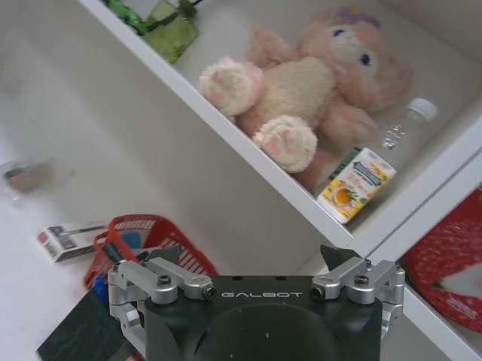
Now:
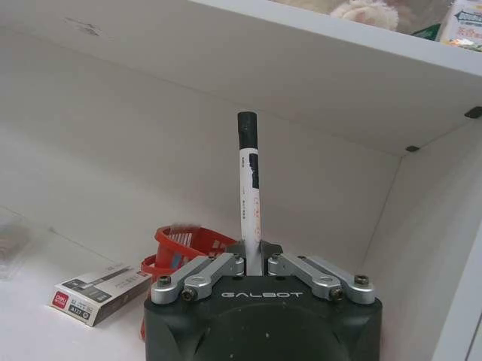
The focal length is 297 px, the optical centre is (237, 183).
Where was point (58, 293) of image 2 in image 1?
[43, 233]
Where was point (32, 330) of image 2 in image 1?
[16, 252]
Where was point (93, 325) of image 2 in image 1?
[55, 261]
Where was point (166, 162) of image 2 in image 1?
[162, 156]
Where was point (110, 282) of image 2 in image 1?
[82, 235]
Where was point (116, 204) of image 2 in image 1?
[118, 173]
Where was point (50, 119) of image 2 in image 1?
[96, 88]
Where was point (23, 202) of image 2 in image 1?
[61, 144]
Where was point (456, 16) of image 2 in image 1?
[354, 163]
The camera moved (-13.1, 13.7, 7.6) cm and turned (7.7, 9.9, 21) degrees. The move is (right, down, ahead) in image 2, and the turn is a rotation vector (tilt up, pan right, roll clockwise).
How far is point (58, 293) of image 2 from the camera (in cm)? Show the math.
In image 1: (43, 233)
Lens distortion: small
Corrected for the turn = (43, 233) rotated by (-7.7, -9.9, -21) degrees = (-6, 376)
Disparity in y = 376 - 293 = 83 px
Pixels from centre = 376 - 183 = 193 px
Depth = (focal length * move down - pixels from centre * move ahead) / disparity = (297 * 13.7 - 193 * 7.6) / 83 = (4068.9 - 1466.8) / 83 = 2602.1 / 83 = 31.4 cm
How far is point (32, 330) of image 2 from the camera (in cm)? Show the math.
In image 1: (16, 252)
Lens distortion: small
Corrected for the turn = (16, 252) rotated by (-7.7, -9.9, -21) degrees = (-35, 415)
Disparity in y = 415 - 330 = 85 px
Pixels from centre = 415 - 183 = 232 px
Depth = (focal length * move down - pixels from centre * move ahead) / disparity = (297 * 13.7 - 232 * 7.6) / 85 = (4068.9 - 1763.2) / 85 = 2305.7 / 85 = 27.1 cm
